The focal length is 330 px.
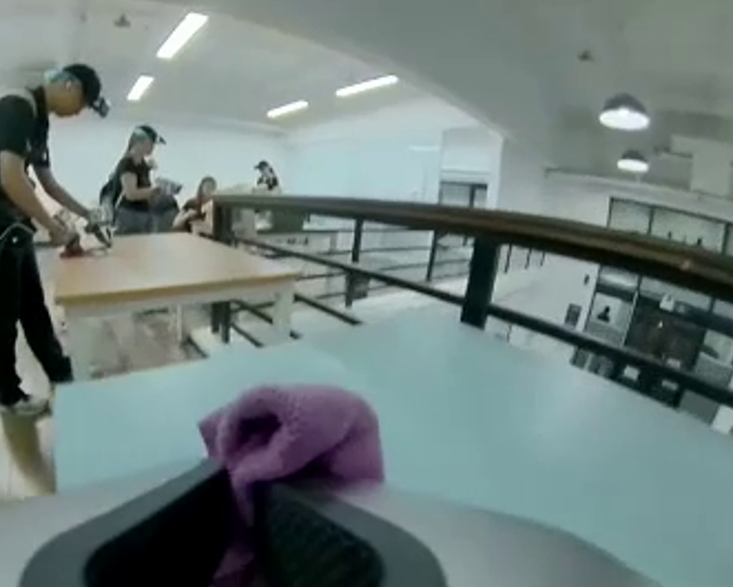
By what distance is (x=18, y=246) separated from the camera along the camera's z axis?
34.60 inches

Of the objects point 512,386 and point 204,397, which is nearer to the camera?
point 204,397

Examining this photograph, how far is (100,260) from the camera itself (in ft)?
3.219

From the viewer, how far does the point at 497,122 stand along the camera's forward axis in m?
4.229

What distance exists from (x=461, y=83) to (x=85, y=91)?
350.8cm

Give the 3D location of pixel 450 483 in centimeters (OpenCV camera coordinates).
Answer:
(9.8, 19.6, 34.1)

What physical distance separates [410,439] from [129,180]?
283.2cm

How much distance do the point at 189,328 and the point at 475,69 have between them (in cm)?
380.6

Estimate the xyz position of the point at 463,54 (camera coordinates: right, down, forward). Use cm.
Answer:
(112.9, -234.0, 310.7)

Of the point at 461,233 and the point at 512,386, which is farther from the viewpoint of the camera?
the point at 461,233

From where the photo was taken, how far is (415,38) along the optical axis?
2.644m

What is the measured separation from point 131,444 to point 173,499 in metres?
0.289

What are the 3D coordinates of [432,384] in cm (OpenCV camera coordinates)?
(10.8, 14.1, 54.4)

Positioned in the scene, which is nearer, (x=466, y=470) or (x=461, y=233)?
(x=466, y=470)

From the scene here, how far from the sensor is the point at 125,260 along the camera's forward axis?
3.401 feet

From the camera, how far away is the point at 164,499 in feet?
0.219

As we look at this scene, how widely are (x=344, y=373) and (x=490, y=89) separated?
4.305 meters

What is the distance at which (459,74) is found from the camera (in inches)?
128.13

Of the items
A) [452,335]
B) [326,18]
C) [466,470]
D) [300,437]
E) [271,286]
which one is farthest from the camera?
[326,18]

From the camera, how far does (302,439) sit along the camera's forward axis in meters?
0.089

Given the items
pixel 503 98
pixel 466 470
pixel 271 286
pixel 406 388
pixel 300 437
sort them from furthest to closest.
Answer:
pixel 503 98 > pixel 271 286 > pixel 406 388 > pixel 466 470 > pixel 300 437

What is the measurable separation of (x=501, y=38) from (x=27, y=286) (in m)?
4.657

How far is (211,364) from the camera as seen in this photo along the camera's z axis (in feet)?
1.492
